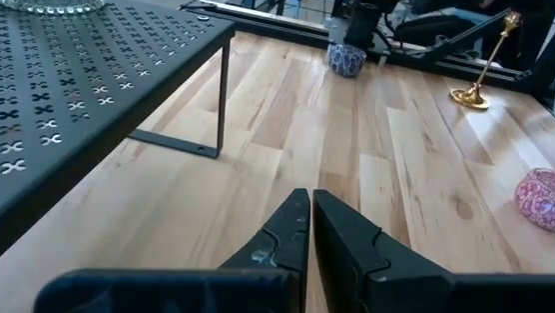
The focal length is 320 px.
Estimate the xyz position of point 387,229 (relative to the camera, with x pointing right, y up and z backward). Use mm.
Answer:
(100, -66, -292)

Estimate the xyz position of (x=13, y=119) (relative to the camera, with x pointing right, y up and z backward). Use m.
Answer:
(-0.099, 0.014, -0.121)

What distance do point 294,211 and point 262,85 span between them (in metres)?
0.42

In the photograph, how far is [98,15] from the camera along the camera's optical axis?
0.23 m

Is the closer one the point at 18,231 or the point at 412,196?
the point at 18,231

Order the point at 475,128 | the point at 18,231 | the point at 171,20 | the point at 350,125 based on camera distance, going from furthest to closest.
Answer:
the point at 475,128 → the point at 350,125 → the point at 171,20 → the point at 18,231

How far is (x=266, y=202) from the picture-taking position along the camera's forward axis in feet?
0.97

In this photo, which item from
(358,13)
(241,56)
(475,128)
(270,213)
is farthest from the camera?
(358,13)

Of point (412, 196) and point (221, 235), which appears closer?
point (221, 235)

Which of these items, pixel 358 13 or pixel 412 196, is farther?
pixel 358 13

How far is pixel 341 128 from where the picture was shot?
42.2 centimetres

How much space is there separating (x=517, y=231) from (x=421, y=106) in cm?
25.4

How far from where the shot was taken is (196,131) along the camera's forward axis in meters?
0.37

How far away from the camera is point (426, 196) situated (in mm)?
339

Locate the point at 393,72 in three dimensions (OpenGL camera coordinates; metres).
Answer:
(0.227, 0.163, -0.624)

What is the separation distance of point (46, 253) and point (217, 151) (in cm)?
16.3

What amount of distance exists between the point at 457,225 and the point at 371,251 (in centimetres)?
29.4

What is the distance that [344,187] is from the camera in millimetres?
331

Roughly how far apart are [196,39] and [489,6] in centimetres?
31.4

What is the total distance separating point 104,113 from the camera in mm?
133

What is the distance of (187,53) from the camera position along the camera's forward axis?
0.640 ft

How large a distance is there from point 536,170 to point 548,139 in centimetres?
22.5

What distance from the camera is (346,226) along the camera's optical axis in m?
0.08
